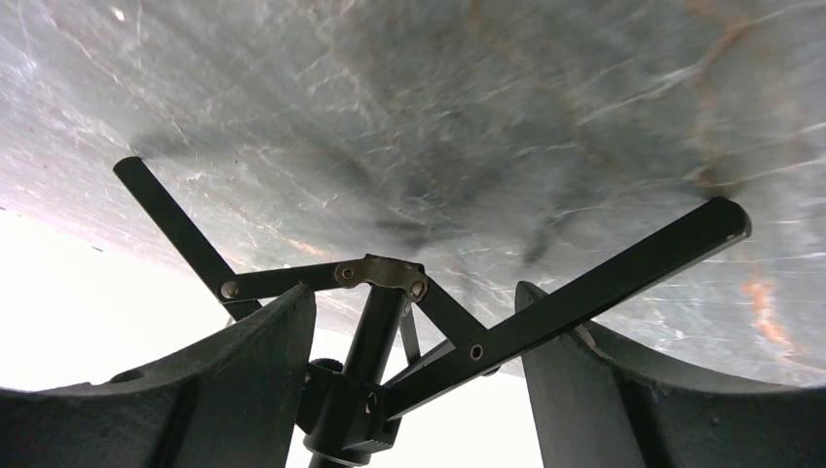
left or right the microphone stand @ x=380, y=277: left
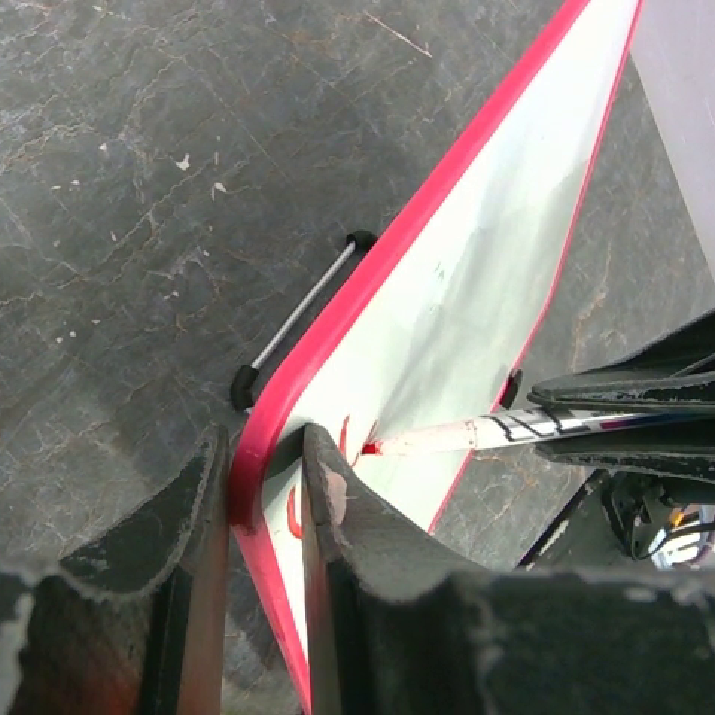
left or right the marker @ x=466, y=434: right
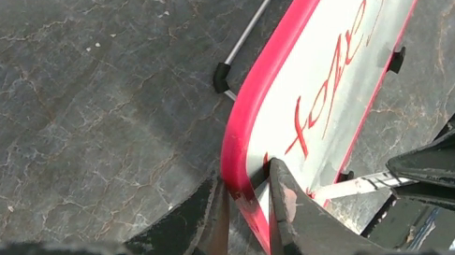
left or right the black handle bar @ x=222, y=76: left
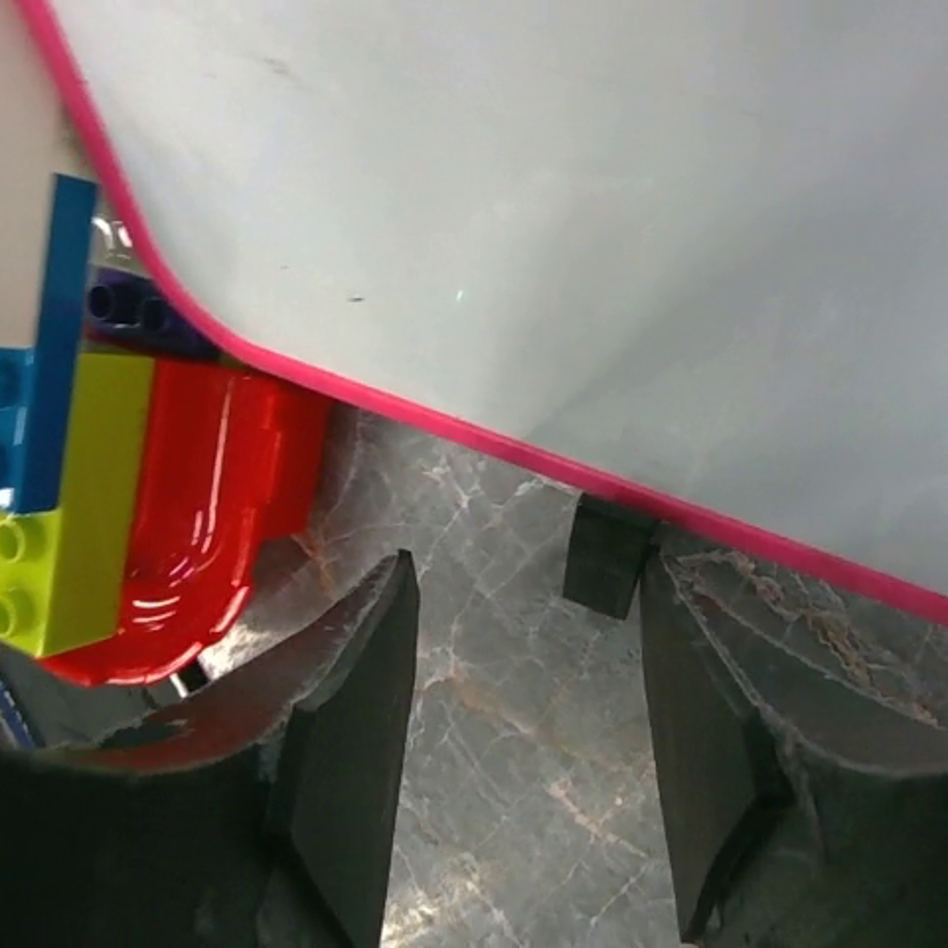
left or right the small black clip @ x=611, y=555: right
